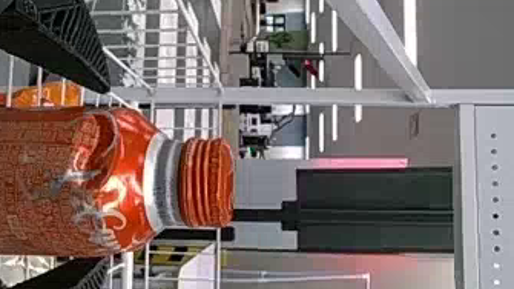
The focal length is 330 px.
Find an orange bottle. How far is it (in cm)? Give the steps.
Location: (80, 180)
Edges: (97, 111), (97, 254)
Size in the image = 254 - 111 = 143 px
True size: about 5.5 cm
Distance = focal length * true size / size in the image = 330 * 5.5 / 143 = 12.7 cm
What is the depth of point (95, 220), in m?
0.118
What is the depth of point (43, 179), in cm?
11.6
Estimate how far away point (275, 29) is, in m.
8.909
